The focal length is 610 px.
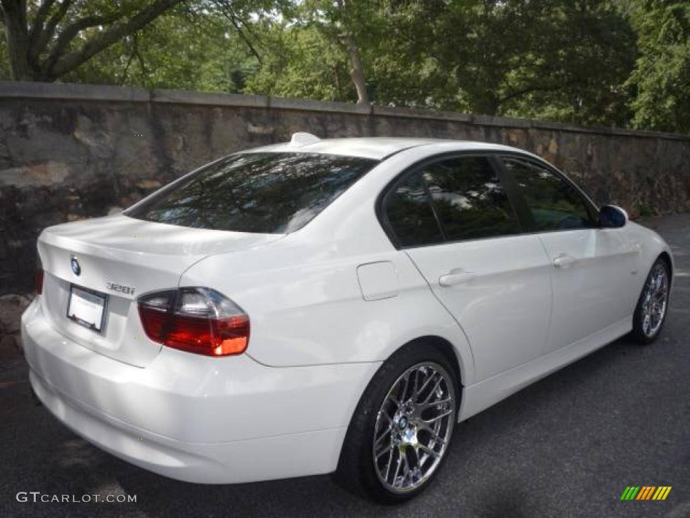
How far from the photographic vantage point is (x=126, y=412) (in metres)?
2.16

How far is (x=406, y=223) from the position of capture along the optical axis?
2697 millimetres

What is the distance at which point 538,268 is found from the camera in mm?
3205

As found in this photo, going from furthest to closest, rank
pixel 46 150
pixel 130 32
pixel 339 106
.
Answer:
1. pixel 130 32
2. pixel 339 106
3. pixel 46 150

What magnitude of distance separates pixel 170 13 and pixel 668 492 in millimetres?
12506

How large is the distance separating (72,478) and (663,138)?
49.8 feet

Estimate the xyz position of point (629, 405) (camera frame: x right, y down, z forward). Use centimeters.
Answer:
(167, 86, 360)

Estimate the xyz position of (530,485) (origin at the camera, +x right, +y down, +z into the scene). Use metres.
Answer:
(0.83, 1.01, 2.74)

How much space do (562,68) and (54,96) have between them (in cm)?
1952

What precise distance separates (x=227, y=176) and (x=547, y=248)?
1.75 meters

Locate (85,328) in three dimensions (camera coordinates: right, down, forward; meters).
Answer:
(-1.02, 0.27, 2.42)

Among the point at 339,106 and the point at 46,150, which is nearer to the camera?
the point at 46,150

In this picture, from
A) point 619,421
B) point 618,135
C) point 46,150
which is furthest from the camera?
point 618,135

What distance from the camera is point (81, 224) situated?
2.89 metres

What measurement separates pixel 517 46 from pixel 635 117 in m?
4.39

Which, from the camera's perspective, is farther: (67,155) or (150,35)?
(150,35)

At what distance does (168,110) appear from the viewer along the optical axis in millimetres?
5578

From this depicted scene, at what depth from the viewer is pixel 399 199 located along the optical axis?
9.00 feet

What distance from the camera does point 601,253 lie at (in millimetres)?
3729

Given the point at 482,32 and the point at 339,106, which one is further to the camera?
the point at 482,32

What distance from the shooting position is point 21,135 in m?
4.71

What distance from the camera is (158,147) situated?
5.52 metres

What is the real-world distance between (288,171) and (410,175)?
0.59 meters
